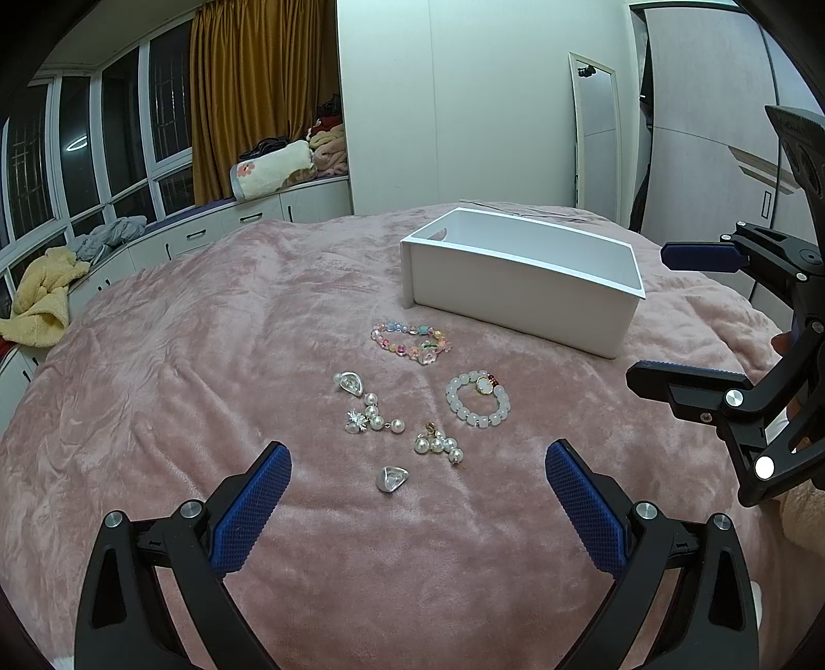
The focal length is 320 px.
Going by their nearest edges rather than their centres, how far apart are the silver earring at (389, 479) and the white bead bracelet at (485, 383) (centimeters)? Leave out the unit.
7.7
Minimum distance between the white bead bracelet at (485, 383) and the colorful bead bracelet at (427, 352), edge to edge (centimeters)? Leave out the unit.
3.7
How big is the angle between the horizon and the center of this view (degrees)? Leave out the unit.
35
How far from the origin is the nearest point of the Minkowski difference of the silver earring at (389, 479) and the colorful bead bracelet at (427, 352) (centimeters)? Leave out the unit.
13.4
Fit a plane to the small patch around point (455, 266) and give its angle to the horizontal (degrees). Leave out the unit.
79
